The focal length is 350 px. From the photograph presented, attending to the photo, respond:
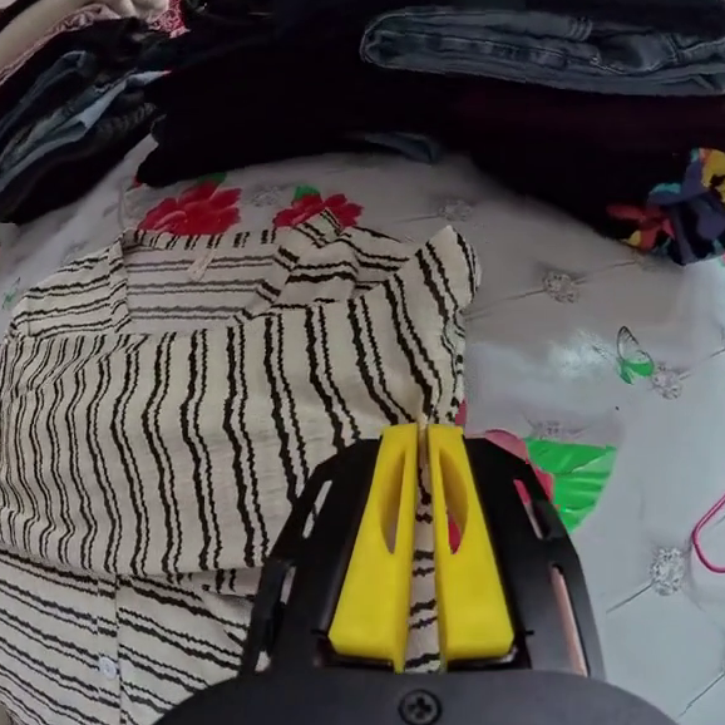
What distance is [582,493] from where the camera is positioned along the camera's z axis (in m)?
0.179

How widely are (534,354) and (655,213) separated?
200 mm

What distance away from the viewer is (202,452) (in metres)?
0.194

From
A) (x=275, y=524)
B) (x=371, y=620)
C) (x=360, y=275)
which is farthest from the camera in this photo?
(x=360, y=275)

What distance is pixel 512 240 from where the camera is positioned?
0.287 metres

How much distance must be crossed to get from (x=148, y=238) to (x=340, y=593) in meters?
0.416

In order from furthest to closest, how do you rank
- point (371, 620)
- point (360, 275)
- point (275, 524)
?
point (360, 275) > point (275, 524) > point (371, 620)

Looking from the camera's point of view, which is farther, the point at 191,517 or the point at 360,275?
the point at 360,275

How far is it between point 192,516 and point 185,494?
1.4 centimetres

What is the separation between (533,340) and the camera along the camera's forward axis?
0.236m

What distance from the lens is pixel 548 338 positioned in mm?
235

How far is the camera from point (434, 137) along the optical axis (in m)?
0.332

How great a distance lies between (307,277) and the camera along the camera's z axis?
254 mm

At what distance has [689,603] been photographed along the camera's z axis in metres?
0.128

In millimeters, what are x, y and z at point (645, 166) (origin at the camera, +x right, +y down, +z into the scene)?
(233, -186, 220)

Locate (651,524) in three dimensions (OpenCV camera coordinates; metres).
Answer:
(0.189, 0.098, 0.161)

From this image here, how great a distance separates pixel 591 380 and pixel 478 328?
3.56 inches

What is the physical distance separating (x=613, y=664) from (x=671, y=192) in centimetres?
37.5

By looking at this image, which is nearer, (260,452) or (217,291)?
(260,452)

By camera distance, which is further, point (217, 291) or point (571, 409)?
point (217, 291)

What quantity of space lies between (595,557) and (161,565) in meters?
0.273

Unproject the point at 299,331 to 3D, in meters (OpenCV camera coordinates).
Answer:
(-0.039, -0.019, 0.216)

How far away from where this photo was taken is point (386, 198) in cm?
32.8
